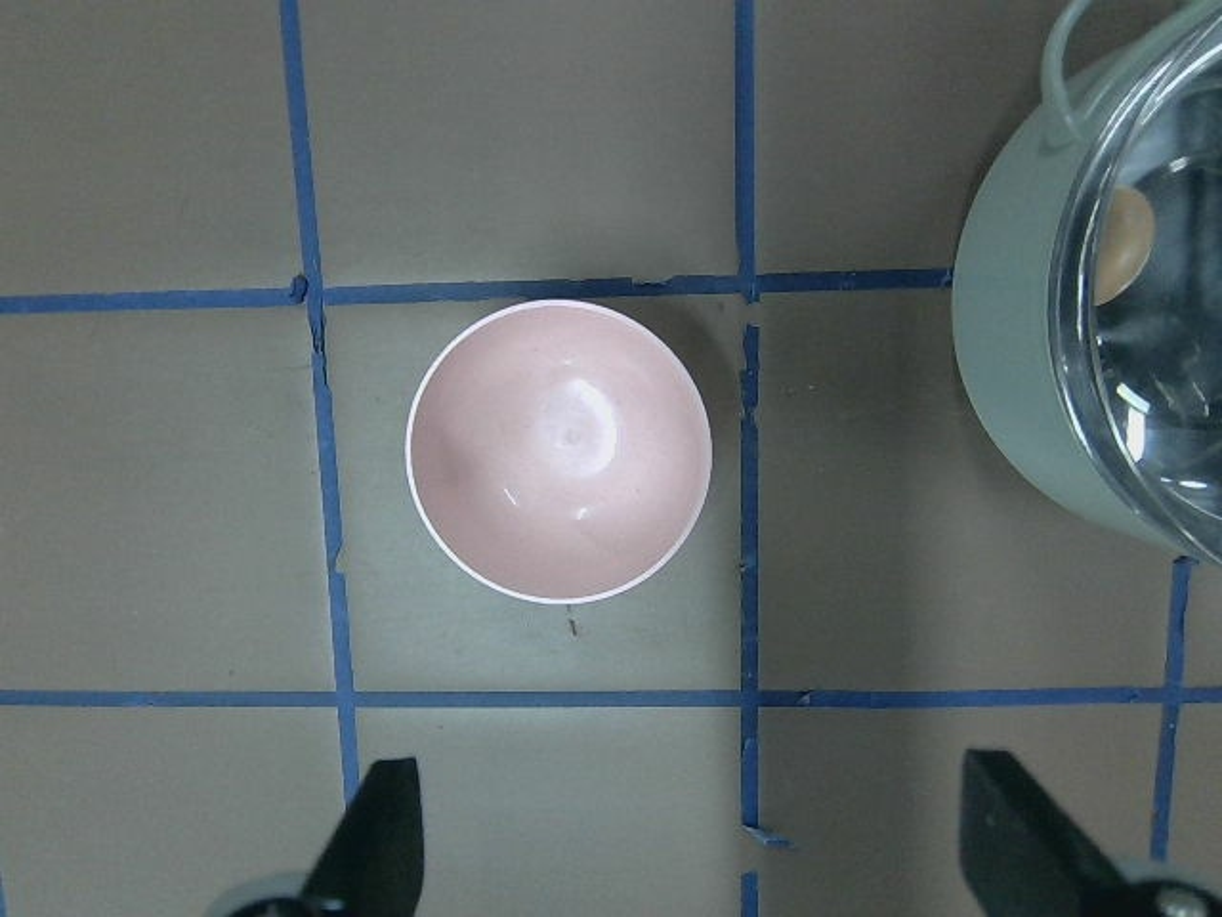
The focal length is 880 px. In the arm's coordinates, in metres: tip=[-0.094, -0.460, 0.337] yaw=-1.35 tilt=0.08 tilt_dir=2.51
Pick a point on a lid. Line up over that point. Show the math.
Lid: pixel (1135, 316)
Where the gripper would land: (673, 484)
Gap right in the image ≈ 0.228 m
Gap up in the image ≈ 0.083 m
Image right, in the arm's axes = (cos(yaw), sin(yaw)) = (cos(-1.35), sin(-1.35)) = (0.219, -0.976)
Image up, in the arm's axes = (-sin(yaw), cos(yaw)) = (0.976, 0.219)
Move = gap right * image right + gap up * image up = 0.228 * (0.219, -0.976) + 0.083 * (0.976, 0.219) = (0.131, -0.204) m
New position = tip + move = (-0.094, -0.460) + (0.131, -0.204) = (0.037, -0.664) m
Length of the move = sqrt(0.131^2 + (-0.204)^2) = 0.242 m
Already lined up (within 0.02 m)? 0.242 >= 0.02, so no
